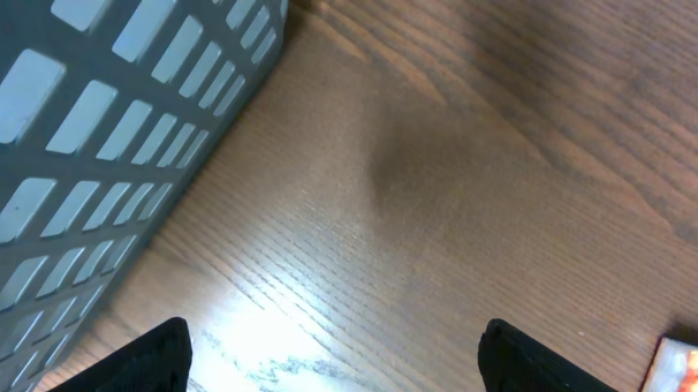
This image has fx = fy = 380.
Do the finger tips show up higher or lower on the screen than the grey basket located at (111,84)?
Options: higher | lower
lower
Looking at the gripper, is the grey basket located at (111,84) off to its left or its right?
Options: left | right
left
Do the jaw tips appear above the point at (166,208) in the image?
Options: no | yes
no
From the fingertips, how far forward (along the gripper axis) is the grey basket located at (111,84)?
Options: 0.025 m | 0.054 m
0.054 m
